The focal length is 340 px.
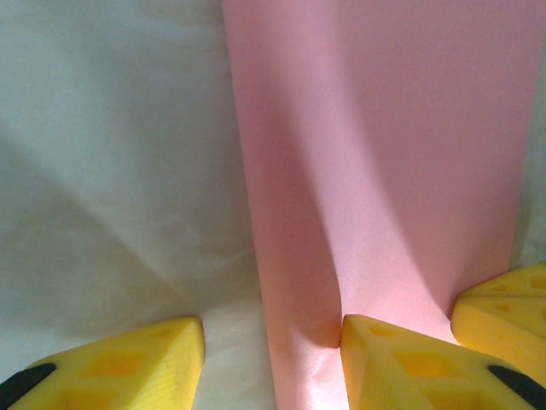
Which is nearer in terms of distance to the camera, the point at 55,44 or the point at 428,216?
the point at 55,44

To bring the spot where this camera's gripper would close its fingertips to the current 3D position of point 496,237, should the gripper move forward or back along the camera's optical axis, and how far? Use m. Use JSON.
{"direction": "forward", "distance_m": 0.020}

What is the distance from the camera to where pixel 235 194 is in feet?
0.271

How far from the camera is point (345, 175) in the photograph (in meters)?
0.088

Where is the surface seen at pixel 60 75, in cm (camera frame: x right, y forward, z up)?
(-4.0, 6.5, 2.6)

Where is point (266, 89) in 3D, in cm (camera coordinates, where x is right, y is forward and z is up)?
(0.0, 7.6, 2.7)

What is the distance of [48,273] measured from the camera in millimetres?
76

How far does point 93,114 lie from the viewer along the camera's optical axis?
6.9cm

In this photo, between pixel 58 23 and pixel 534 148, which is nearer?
pixel 58 23

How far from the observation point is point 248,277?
9.1cm

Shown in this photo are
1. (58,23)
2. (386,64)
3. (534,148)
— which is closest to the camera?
(58,23)

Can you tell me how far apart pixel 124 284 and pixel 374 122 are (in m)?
0.075

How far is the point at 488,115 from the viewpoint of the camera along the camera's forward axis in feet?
0.317

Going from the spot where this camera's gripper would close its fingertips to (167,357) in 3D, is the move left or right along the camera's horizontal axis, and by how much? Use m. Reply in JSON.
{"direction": "left", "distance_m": 0.021}

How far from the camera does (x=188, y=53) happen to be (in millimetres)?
70

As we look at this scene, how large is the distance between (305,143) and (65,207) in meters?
0.056

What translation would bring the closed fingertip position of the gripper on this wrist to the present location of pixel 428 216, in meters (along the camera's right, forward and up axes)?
(0.048, 0.008, 0.032)

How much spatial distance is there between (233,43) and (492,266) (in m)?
0.113

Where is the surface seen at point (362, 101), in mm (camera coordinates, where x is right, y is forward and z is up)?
(24, 83, 27)

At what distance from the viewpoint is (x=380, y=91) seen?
0.277ft

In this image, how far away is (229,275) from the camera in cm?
8.9

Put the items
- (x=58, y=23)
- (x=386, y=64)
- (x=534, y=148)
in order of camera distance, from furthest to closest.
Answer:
(x=534, y=148), (x=386, y=64), (x=58, y=23)

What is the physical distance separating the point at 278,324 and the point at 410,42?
0.083m

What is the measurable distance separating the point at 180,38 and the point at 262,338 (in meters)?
0.081

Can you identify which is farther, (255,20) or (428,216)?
(428,216)

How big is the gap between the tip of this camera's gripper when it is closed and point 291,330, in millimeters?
7
